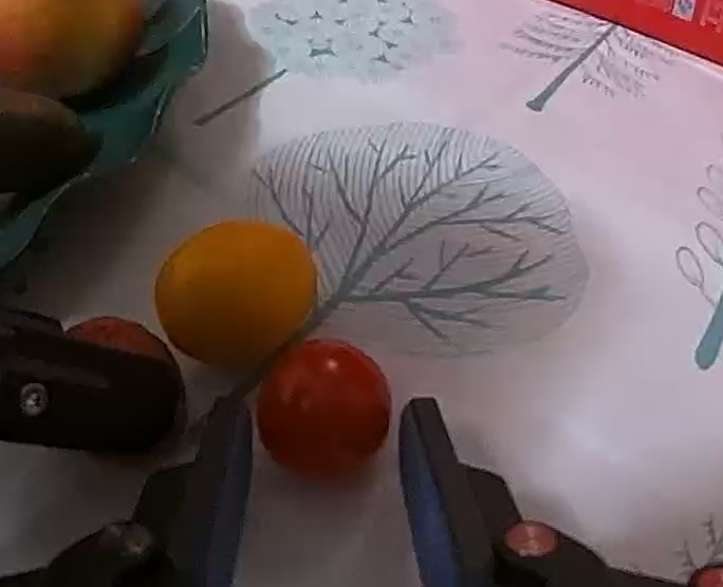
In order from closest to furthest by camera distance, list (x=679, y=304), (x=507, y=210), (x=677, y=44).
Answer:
1. (x=679, y=304)
2. (x=507, y=210)
3. (x=677, y=44)

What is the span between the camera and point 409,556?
0.12m

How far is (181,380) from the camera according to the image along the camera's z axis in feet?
0.47

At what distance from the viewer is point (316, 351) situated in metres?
0.13

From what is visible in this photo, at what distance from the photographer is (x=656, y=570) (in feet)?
0.39

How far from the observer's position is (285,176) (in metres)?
0.19

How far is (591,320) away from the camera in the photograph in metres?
0.16

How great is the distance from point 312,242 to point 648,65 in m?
0.17

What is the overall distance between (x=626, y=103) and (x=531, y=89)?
0.04 m

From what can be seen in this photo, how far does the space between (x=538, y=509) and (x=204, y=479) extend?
7.4 cm

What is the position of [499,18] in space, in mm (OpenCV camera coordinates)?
(60, -116, 254)

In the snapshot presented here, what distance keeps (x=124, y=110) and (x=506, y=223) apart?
5.06 inches

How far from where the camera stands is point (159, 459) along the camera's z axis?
0.14 m

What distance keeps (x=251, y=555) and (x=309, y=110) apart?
0.14m

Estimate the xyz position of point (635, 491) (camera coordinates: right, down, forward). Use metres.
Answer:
(0.062, 0.045, 0.132)

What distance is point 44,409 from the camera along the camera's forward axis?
0.09m

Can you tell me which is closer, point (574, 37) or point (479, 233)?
point (479, 233)

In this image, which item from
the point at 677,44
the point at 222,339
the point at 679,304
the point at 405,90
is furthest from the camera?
the point at 677,44

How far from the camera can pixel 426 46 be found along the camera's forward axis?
0.24 m

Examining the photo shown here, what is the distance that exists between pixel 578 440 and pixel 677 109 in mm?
147

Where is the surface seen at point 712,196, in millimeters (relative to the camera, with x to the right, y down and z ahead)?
(116, -30, 189)

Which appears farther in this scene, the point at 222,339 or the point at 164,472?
the point at 222,339

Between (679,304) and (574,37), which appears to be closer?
(679,304)
